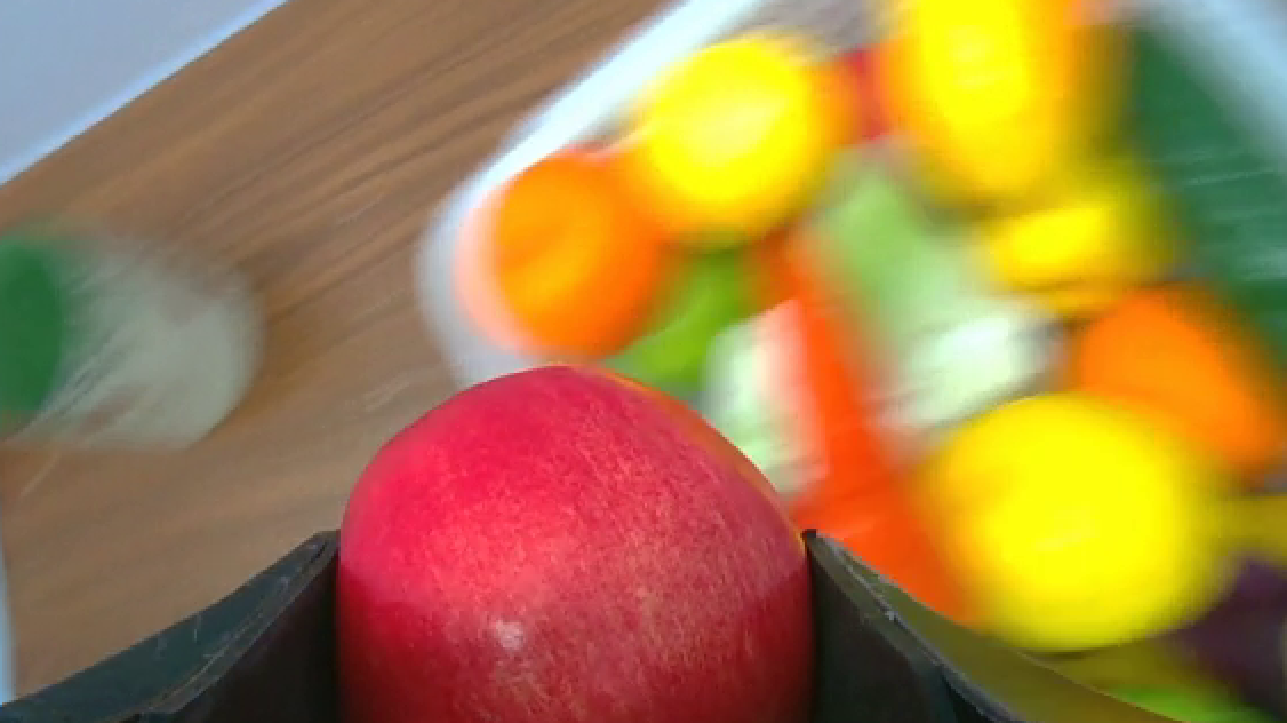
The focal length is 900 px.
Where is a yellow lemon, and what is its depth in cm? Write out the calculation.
Location: (1084, 525)
Opposite edges: (1045, 397), (1127, 642)
Span in the image = sqrt((1127 - 1045)^2 + (642 - 397)^2) = 258 px
True span: about 7.2 cm
Depth = focal length * true span / span in the image = 900 * 7.2 / 258 = 25.1 cm
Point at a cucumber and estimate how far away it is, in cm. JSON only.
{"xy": [1233, 188], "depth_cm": 24.8}
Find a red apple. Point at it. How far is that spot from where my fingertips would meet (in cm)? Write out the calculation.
Where the fingertips would meet: at (579, 550), depth: about 14.9 cm
Red apple: at (577, 600), depth: about 11.0 cm
Forward = object depth - fingertip depth = 11.0 - 14.9 = -3.9 cm
Right of the fingertips: about 0.0 cm
Down from the fingertips: about 0.1 cm
Total distance = sqrt(forward^2 + right^2 + down^2) = sqrt((-3.9)^2 + 0.0^2 + 0.1^2) = 3.9 cm
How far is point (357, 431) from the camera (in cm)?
48.8
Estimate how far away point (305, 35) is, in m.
0.52
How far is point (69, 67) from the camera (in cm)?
53.1
